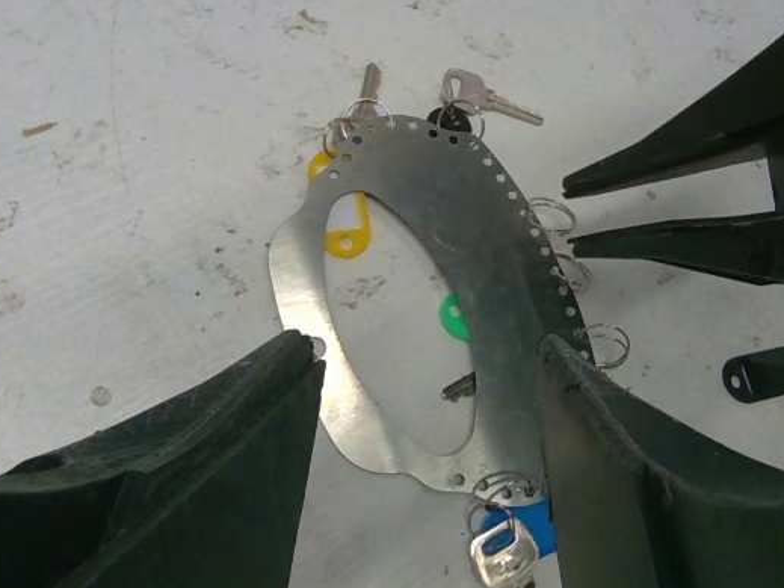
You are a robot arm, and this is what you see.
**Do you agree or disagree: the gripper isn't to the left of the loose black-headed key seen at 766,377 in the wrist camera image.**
disagree

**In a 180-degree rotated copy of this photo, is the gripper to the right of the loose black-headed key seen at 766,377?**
yes

